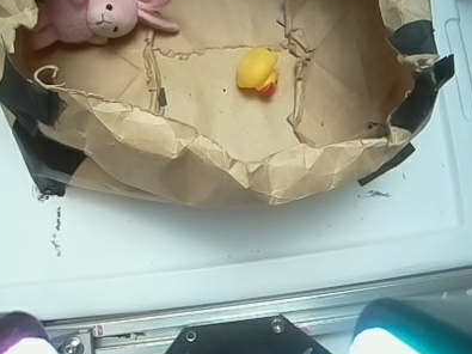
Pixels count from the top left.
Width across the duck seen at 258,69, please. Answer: The estimated width of the duck seen at 258,69 is 29 mm.
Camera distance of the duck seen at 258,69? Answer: The distance between the camera and the duck seen at 258,69 comes out to 278 mm.
